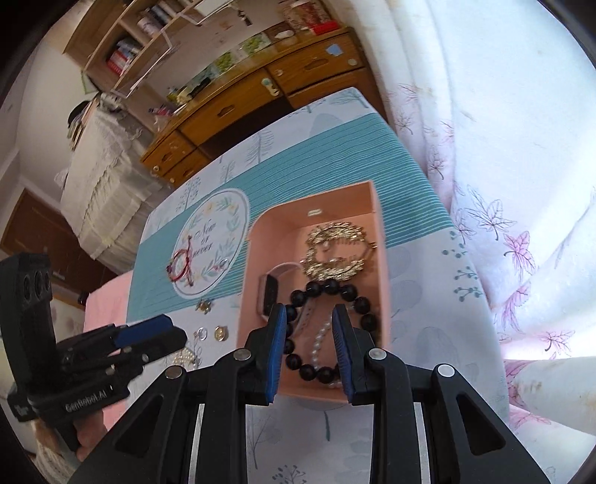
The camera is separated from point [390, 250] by 207 mm.
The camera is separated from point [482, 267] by 376 mm.
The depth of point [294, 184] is 306 mm.
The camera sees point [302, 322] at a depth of 200 mm.
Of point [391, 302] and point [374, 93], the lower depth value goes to point [391, 302].
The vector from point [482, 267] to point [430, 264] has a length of 321 mm.
